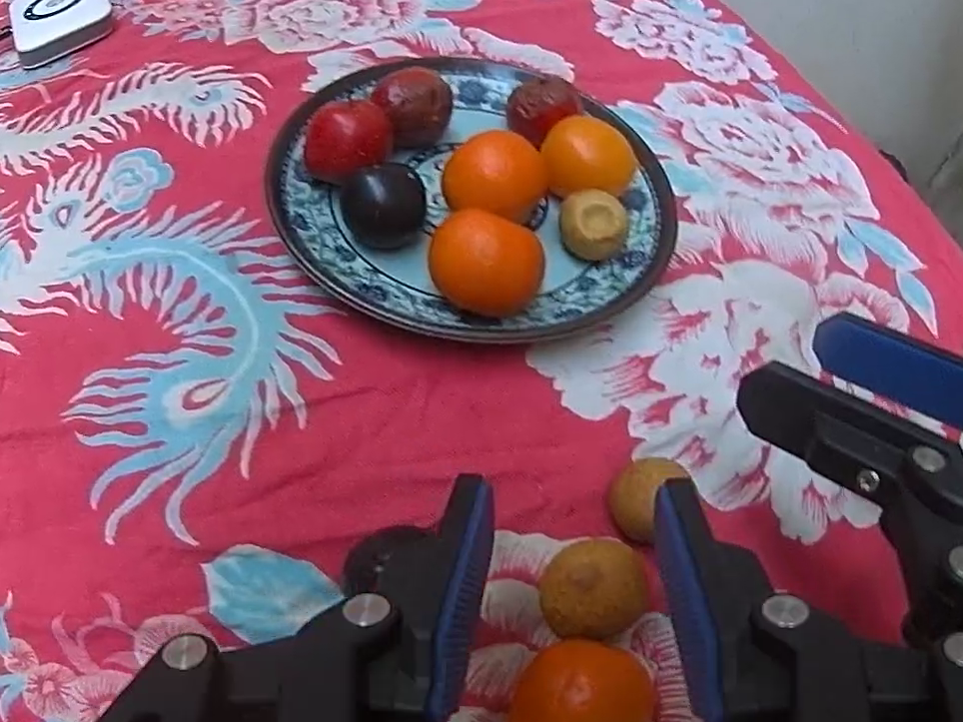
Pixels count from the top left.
Is it untrue that the tan-brown round fruit seen at (592, 585) is not left of the red apple seen at (348, 134)?

no

Which has less clearance from the photo's top edge, the red apple seen at (348, 134) or the tan-brown round fruit seen at (592, 585)?

the red apple

If a robot that mixes up left and right were told to grab the one on the right in this view, which of the dark round fruit seen at (382, 202) or the tan-brown round fruit seen at (592, 585) would it grab?

the dark round fruit

